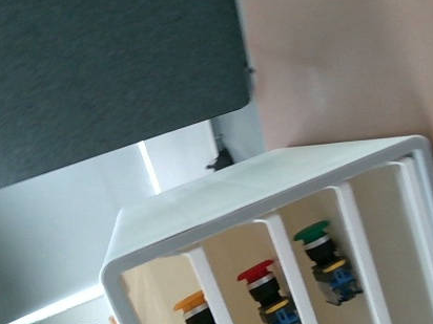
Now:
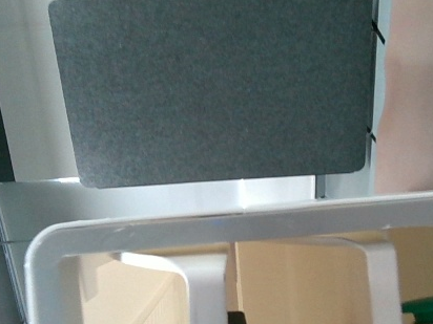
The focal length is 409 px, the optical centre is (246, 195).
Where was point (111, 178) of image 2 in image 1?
[6, 175]
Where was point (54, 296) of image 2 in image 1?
[120, 295]
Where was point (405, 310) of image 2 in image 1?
[296, 240]
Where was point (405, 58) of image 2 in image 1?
[261, 44]
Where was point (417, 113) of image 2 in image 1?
[280, 87]
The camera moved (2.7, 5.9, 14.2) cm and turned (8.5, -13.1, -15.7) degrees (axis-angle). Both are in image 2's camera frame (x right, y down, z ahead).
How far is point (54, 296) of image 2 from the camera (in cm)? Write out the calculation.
Match in image 1: (120, 295)
Lens distortion: small
With the camera's turn undone = (120, 295) rotated by (-8.5, 13.1, 15.7) degrees = (183, 329)
Shift in x = 183 - 54 = 129 px
Pixels from centre = 183 - 246 = -63 px
Depth = (focal length × move right - pixels from centre × move ahead) / shift = (409 × 2.7 - (-63) × 14.2) / 129 = (1104.3 - (-894.6)) / 129 = 1998.9 / 129 = 15.5 cm
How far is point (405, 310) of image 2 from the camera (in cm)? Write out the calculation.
Match in image 1: (296, 240)
Lens distortion: small
With the camera's turn undone = (296, 240) rotated by (-8.5, 13.1, 15.7) degrees = (373, 333)
Shift in x = 373 - 405 = -32 px
Pixels from centre = 373 - 246 = 127 px
Depth = (focal length × move right - pixels from centre × move ahead) / shift = (409 × 2.7 - 127 × 14.2) / (-32) = (1104.3 - 1803.4) / (-32) = -699.1 / (-32) = 21.8 cm
